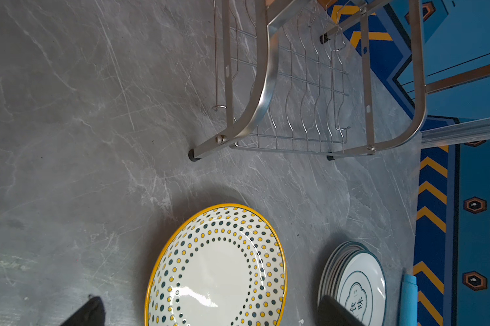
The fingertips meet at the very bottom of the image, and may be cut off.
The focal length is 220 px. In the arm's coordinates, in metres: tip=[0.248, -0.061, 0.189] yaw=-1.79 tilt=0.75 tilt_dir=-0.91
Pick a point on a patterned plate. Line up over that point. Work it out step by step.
Patterned plate: at (218, 282)
Going straight down, the gripper lands at: (127, 244)
Error right in the picture ≈ 0.117 m
Error up in the picture ≈ -0.056 m
Picture right, in the arm's axes = (cos(yaw), sin(yaw)) = (cos(-1.79), sin(-1.79)) = (-0.217, -0.976)
Picture up, in the arm's axes = (-sin(yaw), cos(yaw)) = (0.976, -0.217)
Move = error right × picture right + error up × picture up = 0.117 × (-0.217, -0.976) + (-0.056) × (0.976, -0.217) = (-0.080, -0.102) m
New position = tip + move = (0.248, -0.061) + (-0.080, -0.102) = (0.168, -0.163) m
Length of the move = √((-0.080)² + (-0.102)²) = 0.130 m
Lined up before moving (within 0.02 m)? 0.130 ≥ 0.02, so no
